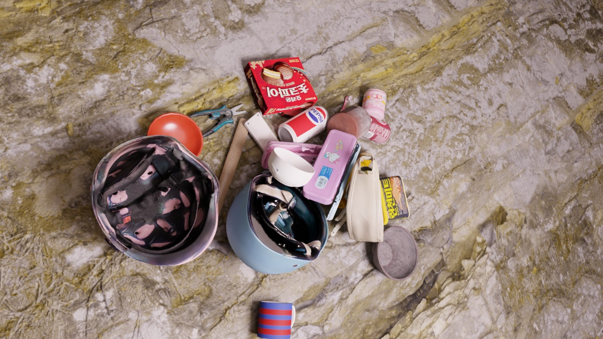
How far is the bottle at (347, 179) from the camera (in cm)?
117.9
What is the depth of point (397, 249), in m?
1.151
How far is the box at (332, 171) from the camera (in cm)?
104.5
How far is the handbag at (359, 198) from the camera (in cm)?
106.7
